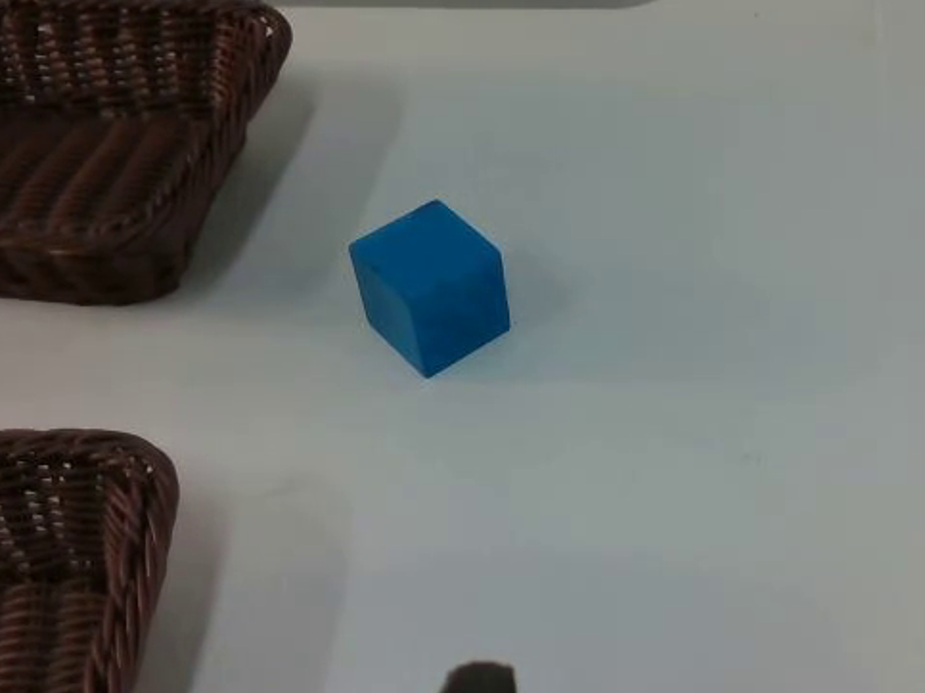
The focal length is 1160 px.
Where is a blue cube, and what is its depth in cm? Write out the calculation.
Position in the image: (428, 272)
Opposite edges: (398, 218), (468, 352)
Span in pixels = sqrt((468 - 398)^2 + (352 - 218)^2) = 151 px
Actual span ≈ 6.7 cm
Distance = focal length * actual span / span in pixels = 1160 * 6.7 / 151 = 51.5 cm
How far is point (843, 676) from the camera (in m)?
0.42
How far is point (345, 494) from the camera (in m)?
0.49
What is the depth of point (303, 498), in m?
0.49
